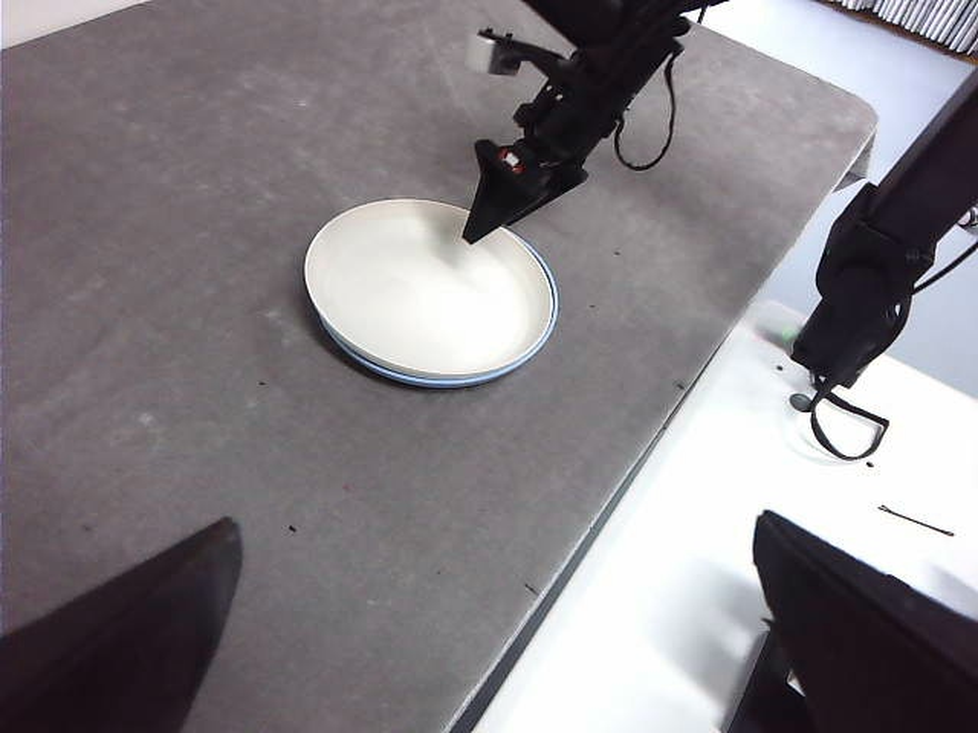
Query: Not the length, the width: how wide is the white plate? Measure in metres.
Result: About 0.200 meters.
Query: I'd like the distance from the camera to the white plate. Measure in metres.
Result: About 0.583 meters.
